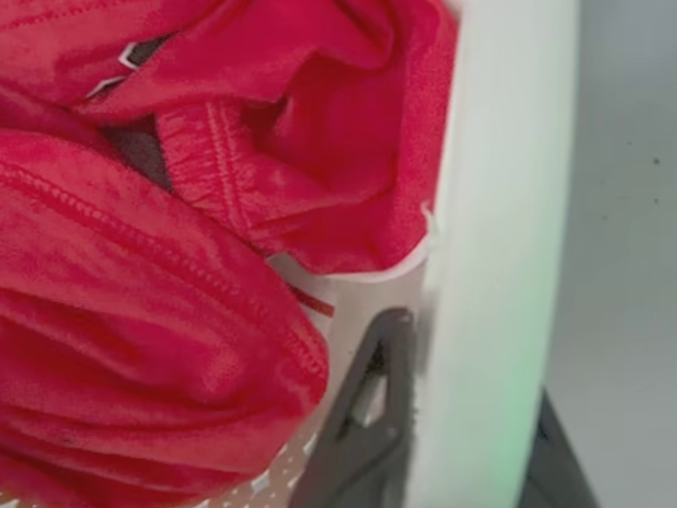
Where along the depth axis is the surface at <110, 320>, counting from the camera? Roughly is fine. That's 21 centimeters.
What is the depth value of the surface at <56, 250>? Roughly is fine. 20 centimeters or so.
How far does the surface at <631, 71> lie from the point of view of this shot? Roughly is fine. About 23 centimeters.
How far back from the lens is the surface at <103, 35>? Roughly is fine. Somewhere near 21 centimeters.
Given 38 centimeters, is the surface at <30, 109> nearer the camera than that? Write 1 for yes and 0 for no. 1
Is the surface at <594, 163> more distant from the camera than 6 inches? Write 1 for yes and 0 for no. 1
